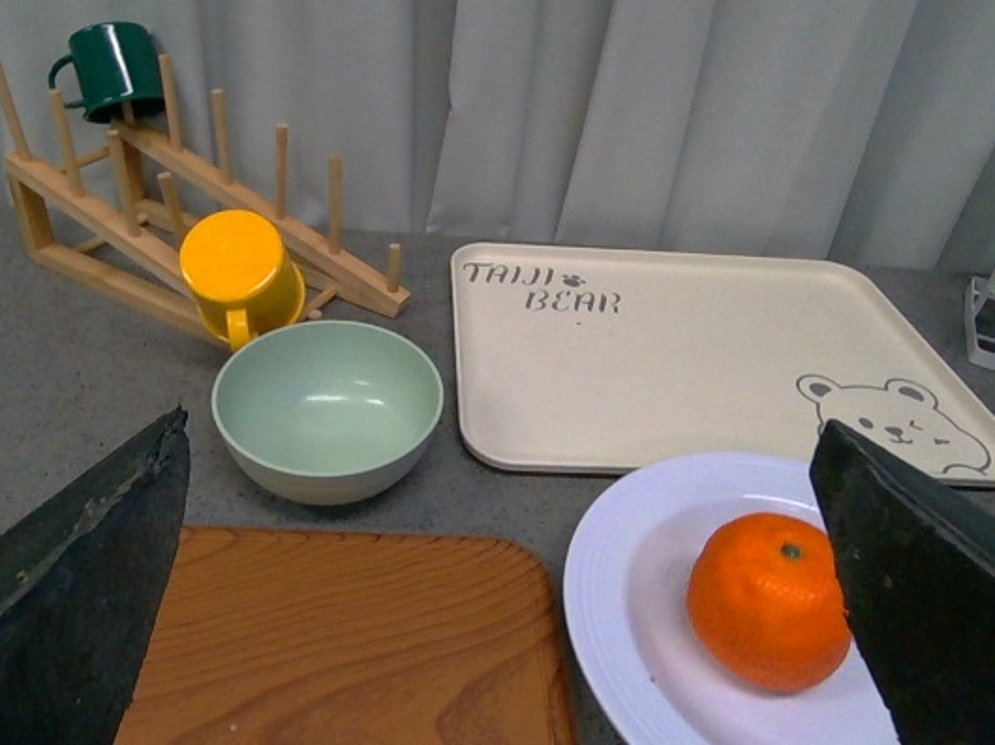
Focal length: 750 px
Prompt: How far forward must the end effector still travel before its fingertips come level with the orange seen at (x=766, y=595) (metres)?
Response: 0.146 m

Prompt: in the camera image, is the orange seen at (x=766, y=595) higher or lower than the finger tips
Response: lower

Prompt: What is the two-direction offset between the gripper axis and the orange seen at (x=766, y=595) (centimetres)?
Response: right by 14.4 cm, down by 21.4 cm

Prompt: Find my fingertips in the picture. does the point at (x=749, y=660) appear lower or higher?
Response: lower

